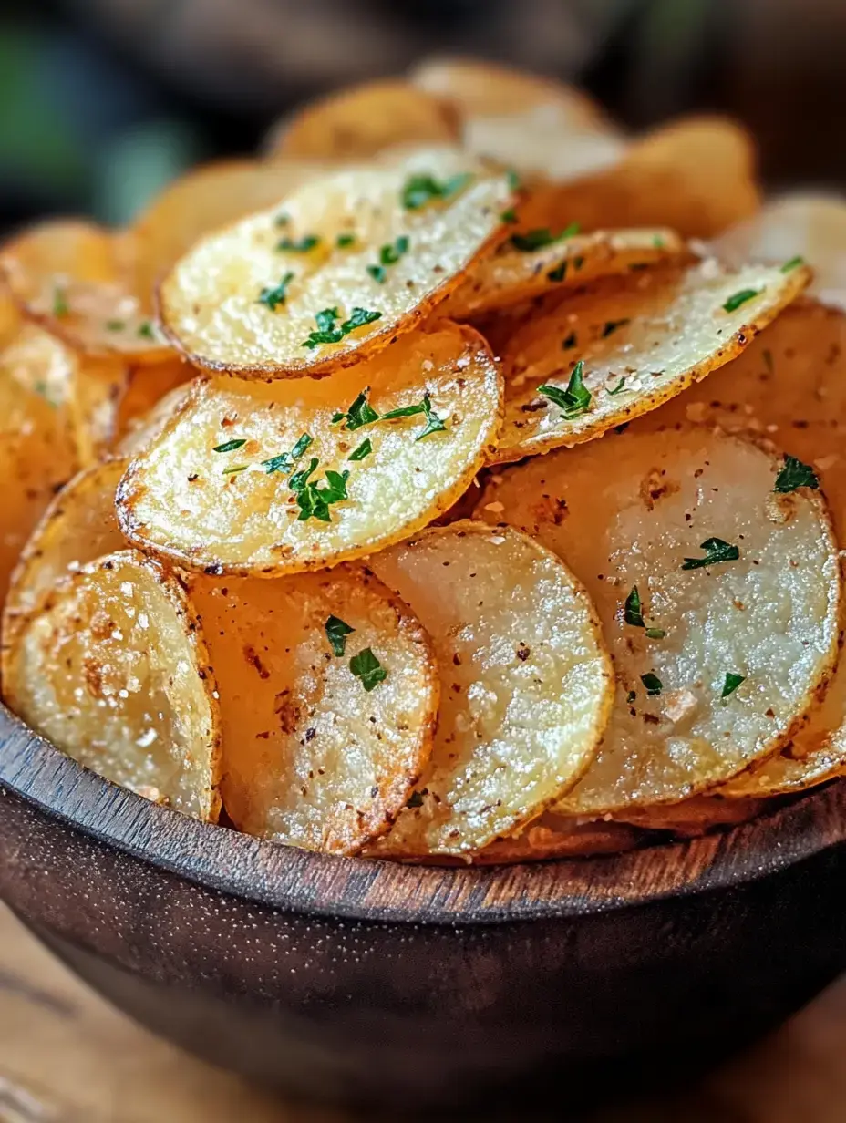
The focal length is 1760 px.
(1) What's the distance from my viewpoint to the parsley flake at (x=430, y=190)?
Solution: Around 0.304 meters
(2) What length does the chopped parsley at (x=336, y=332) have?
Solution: Around 0.013 meters
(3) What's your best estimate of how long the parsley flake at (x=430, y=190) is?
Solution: Around 0.013 meters
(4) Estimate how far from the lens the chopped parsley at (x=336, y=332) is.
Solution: Around 0.266 meters
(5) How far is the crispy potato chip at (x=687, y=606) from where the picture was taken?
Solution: Around 0.257 meters
